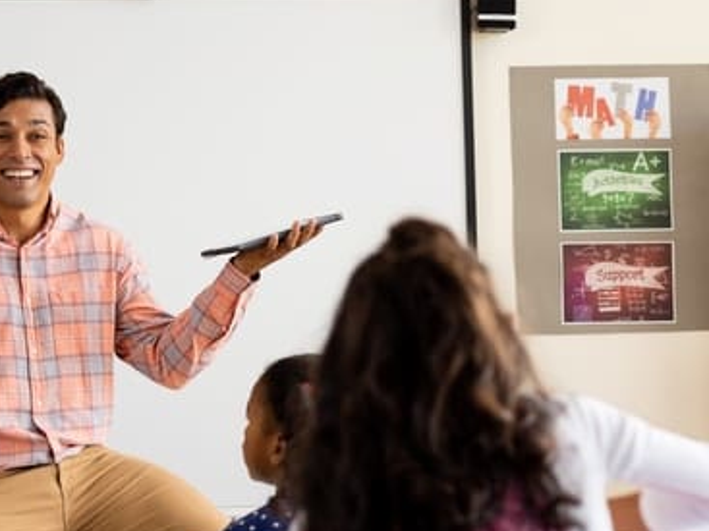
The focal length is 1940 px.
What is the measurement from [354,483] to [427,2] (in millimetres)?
3050

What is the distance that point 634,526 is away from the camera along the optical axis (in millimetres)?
2227

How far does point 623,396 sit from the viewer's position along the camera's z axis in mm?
4714

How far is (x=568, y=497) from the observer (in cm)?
183

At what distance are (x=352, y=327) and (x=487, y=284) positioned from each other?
14 centimetres

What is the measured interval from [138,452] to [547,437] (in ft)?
9.52

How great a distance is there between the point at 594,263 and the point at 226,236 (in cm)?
89

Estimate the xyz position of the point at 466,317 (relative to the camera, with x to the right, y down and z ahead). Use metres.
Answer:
(0.11, 0.05, 1.83)

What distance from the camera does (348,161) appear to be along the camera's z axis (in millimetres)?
4695

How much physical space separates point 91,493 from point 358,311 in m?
1.94

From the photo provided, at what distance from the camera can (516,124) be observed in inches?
187

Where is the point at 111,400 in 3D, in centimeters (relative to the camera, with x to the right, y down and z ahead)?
(-48, 27, 388)

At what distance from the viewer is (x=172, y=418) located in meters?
4.64

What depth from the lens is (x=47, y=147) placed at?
12.8ft

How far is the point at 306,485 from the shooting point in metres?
1.85

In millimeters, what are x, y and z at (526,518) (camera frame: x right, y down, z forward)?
(164, 241, 1836)

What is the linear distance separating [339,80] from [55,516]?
1502 mm

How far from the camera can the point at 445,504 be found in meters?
1.80
